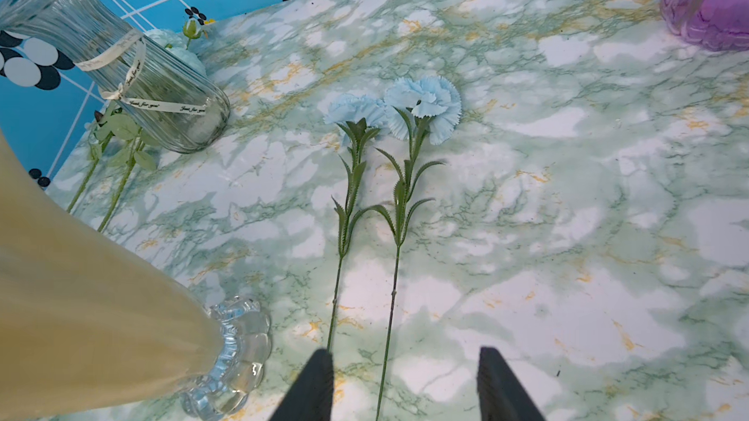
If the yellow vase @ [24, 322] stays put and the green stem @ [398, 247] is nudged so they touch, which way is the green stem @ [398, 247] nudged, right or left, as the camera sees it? Left.
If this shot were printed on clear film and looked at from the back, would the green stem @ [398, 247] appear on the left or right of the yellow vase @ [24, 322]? Left.
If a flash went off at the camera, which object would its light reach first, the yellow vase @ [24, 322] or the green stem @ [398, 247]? The yellow vase.
